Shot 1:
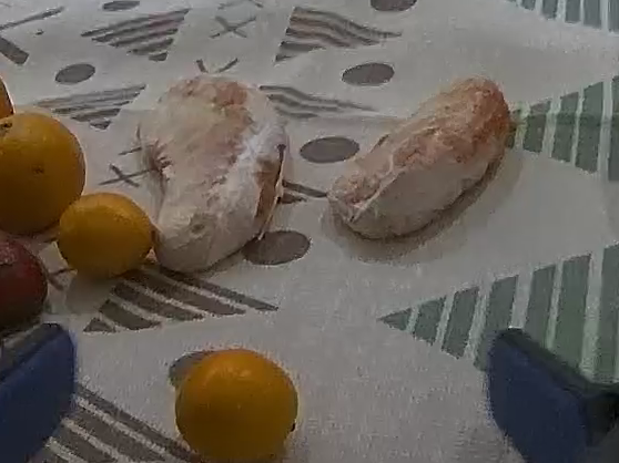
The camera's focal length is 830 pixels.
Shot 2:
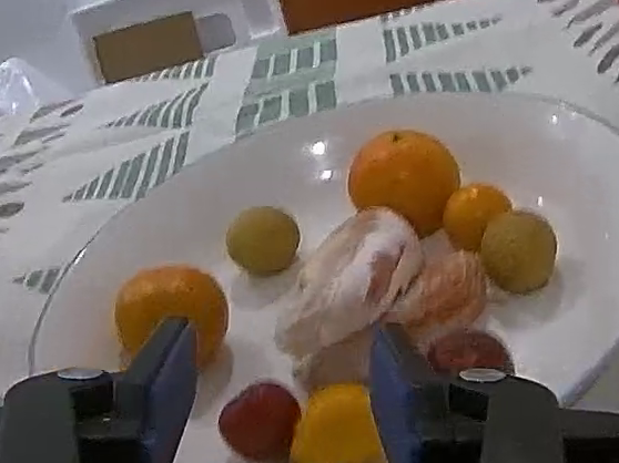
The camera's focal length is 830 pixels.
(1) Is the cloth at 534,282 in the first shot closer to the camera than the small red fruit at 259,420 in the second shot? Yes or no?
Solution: yes
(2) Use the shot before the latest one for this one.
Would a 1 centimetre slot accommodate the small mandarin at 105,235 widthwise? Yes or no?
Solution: no
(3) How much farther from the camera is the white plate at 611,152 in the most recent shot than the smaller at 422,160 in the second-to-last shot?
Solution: 4.2 centimetres
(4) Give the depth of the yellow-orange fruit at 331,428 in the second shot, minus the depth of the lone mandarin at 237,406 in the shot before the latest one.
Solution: 5.4 centimetres
